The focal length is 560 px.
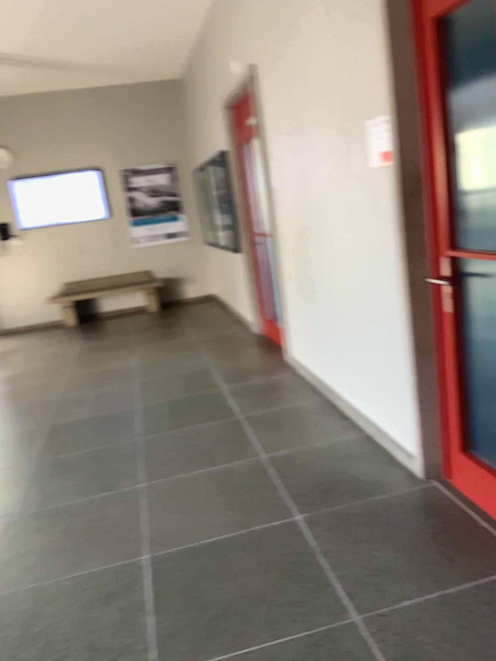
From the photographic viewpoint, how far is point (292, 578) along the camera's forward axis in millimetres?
2121

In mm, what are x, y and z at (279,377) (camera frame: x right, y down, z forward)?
(243, 392, 4504)

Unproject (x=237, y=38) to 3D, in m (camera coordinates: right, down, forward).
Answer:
(-0.09, -2.38, 4.57)

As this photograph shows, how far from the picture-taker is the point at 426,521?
235cm

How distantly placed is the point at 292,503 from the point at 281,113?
8.48 feet

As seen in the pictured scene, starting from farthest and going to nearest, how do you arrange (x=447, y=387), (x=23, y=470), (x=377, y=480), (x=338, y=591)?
(x=23, y=470) → (x=377, y=480) → (x=447, y=387) → (x=338, y=591)

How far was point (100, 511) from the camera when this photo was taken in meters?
2.81

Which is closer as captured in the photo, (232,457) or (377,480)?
(377,480)

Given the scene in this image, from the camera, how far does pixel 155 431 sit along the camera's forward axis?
374 centimetres

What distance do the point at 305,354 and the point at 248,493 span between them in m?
1.72

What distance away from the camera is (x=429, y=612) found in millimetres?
1868

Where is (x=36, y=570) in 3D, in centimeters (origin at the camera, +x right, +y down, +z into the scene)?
(-92, 105, 242)

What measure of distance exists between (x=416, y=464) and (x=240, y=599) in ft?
3.75

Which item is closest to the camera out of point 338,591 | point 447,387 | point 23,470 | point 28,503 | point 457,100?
point 338,591

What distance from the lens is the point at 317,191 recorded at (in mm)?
3424

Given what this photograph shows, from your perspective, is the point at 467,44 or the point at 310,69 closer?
the point at 467,44

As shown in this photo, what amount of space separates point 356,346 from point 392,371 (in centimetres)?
46

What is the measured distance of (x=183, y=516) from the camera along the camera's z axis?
2.65 metres

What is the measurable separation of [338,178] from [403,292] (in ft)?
2.87

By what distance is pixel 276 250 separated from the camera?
4.63 m

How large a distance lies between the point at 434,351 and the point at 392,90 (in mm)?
1139

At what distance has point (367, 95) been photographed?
2559 mm

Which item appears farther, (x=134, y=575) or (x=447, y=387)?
(x=447, y=387)
